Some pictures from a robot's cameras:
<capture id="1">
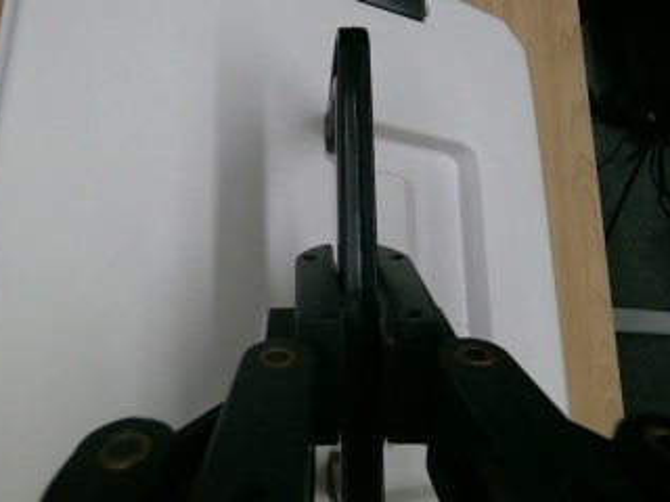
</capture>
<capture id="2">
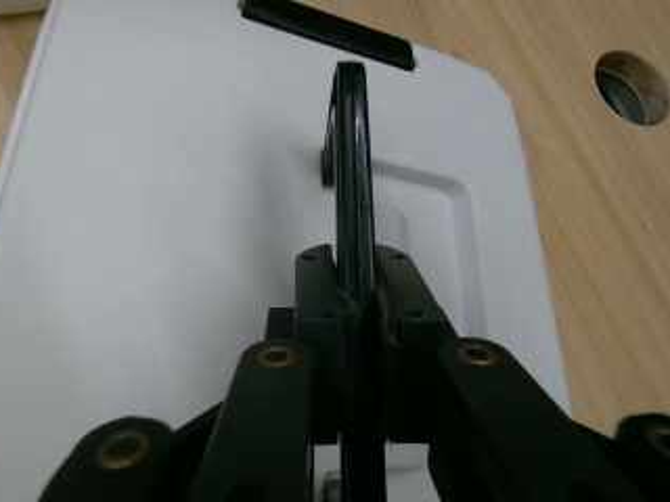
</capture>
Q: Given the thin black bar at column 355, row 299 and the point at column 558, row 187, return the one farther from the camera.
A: The point at column 558, row 187.
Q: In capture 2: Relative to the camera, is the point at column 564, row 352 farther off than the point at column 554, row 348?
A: Yes.
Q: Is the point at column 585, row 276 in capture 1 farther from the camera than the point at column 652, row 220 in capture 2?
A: Yes.
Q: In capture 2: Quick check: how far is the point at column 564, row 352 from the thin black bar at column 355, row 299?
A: About 15.3 cm.
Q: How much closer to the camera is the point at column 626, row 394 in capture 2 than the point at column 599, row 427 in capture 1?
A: 16.8 cm.
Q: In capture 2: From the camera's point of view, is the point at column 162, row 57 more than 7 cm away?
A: Yes.
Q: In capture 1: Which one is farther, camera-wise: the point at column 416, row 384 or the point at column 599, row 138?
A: The point at column 599, row 138.
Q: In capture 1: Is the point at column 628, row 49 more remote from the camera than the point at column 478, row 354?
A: Yes.
